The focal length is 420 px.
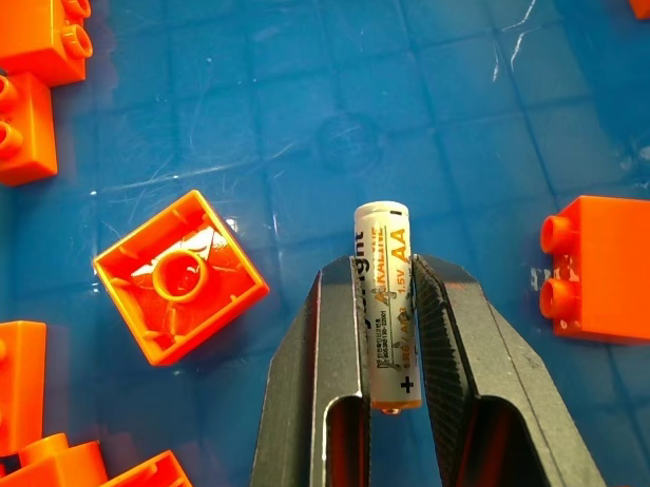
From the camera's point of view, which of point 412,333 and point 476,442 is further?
point 412,333

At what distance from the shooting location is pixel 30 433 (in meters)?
0.110

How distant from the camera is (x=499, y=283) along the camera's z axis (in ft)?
0.398

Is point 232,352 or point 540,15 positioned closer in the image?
point 232,352

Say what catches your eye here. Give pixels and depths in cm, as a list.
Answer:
- battery [384,309]: 9.6 cm

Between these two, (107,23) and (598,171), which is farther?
(107,23)

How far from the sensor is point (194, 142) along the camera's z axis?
0.144 m

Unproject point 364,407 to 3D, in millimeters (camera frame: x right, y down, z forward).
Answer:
(6, 24, 61)

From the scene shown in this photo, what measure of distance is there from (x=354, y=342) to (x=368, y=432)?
0.046ft

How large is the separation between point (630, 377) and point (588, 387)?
0.011 m

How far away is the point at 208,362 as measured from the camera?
119 mm

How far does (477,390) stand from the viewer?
6.0cm

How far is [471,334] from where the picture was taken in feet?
0.222

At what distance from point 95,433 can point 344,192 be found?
102 mm

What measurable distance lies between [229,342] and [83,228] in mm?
64

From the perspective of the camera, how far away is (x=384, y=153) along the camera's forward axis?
13.7 cm

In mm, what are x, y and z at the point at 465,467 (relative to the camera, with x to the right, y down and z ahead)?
(23, 36, 66)

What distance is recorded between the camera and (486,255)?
0.124m
